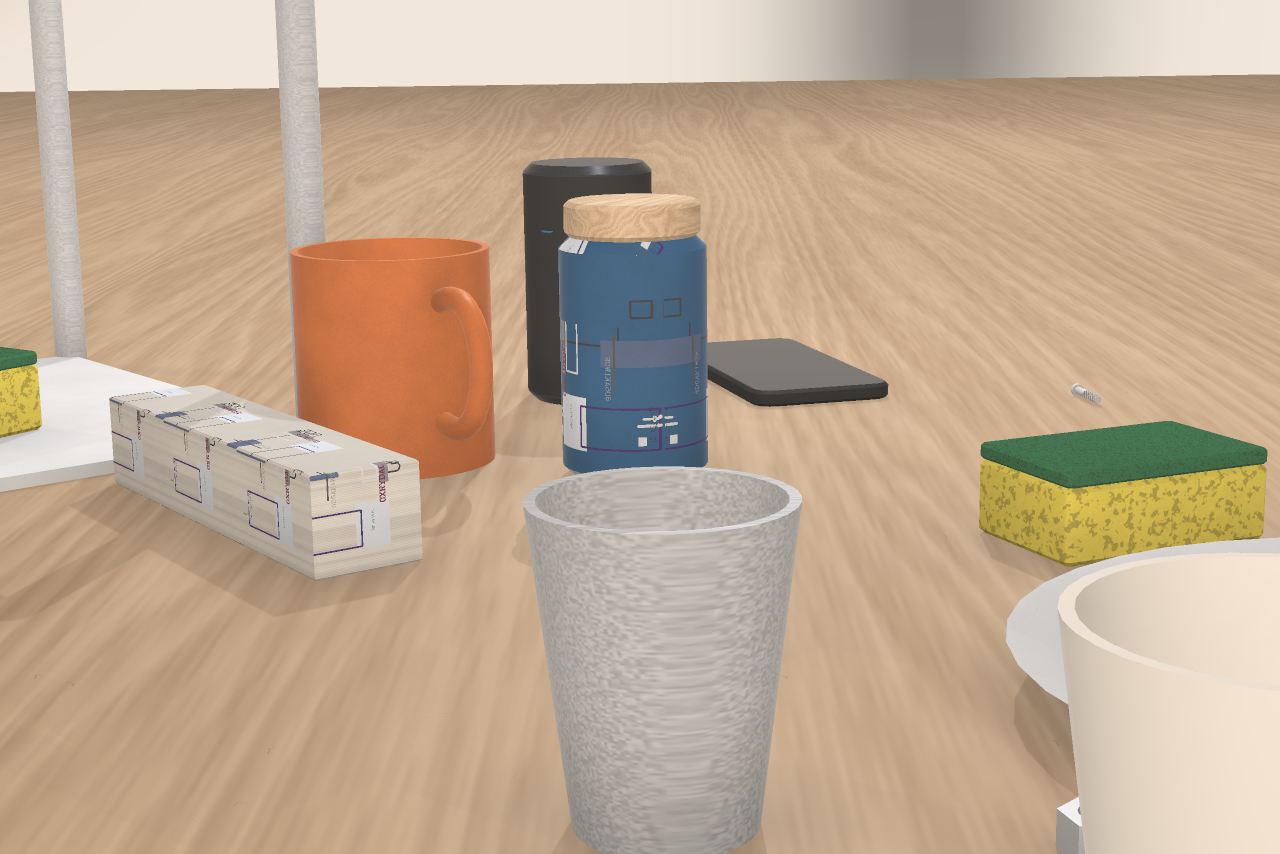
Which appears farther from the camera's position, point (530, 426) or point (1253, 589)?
point (530, 426)

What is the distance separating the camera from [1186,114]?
3.452 meters

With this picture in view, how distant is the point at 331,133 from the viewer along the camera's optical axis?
3.266m

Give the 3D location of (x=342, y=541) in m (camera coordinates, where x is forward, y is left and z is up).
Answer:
(0.721, 0.107, -0.041)

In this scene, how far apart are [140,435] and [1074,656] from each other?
0.565 m

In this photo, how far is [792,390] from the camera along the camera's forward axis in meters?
1.016

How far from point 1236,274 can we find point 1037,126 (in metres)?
1.767

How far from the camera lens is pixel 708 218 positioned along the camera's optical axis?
1.902 metres

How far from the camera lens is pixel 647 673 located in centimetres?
46.3

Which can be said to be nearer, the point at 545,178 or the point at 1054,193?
the point at 545,178

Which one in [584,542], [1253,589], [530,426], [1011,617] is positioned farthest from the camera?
[530,426]

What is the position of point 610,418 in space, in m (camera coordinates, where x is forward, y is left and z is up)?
(0.838, 0.012, 0.004)

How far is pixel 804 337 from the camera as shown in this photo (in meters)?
1.222

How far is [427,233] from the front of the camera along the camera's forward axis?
181.0 cm

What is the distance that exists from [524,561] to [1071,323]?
0.619 m

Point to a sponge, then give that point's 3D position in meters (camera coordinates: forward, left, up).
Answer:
(1121, 490), at (0.723, -0.174, -0.023)

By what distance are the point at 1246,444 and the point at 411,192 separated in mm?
1557

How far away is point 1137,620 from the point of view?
1.271 ft

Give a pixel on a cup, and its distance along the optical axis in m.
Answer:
(664, 648), 0.461 m
